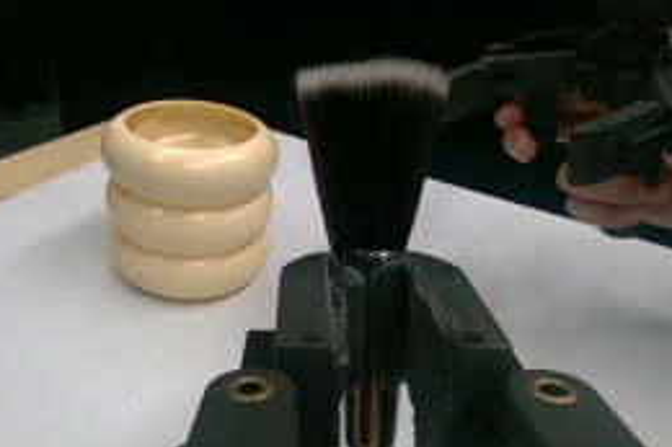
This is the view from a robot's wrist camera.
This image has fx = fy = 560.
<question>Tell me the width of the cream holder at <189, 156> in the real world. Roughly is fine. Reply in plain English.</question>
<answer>A grasp on the cream holder at <189, 156> requires a jaw opening of about 4 in.</answer>
